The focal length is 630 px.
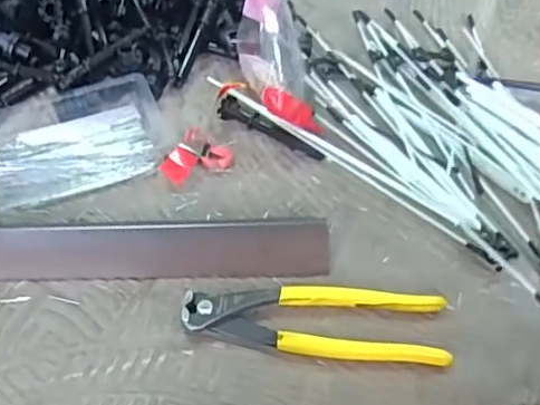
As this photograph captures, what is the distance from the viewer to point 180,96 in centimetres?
55.2

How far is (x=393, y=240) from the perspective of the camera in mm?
453

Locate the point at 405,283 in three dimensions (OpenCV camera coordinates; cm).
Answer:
(9.2, 5.6, 43.2)

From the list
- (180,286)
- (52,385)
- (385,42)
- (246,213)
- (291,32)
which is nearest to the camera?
(52,385)

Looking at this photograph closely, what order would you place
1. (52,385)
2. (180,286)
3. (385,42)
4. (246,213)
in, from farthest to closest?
(385,42) > (246,213) > (180,286) > (52,385)

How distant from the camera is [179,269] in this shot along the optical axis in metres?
0.43

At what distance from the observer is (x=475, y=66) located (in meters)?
0.57

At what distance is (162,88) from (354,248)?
0.22 metres

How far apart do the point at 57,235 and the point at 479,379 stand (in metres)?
0.28

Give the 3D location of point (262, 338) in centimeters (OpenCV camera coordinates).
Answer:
(-0.5, 8.7, 39.8)

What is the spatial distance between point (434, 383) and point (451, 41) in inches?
13.61

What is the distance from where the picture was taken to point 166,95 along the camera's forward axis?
549 millimetres

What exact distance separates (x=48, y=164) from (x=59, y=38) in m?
0.14

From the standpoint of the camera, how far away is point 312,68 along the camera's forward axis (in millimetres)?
558

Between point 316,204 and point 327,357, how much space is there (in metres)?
0.13

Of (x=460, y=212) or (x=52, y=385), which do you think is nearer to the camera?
(x=52, y=385)

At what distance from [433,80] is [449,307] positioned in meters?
0.21

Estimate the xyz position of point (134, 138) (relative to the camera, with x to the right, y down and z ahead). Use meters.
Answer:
(-0.111, -0.051, 0.512)

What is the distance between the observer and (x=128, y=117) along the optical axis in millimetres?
526

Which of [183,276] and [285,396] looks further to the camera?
[183,276]

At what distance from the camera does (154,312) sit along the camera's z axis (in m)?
0.41

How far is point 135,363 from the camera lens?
0.39 meters

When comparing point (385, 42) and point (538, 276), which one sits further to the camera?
point (385, 42)
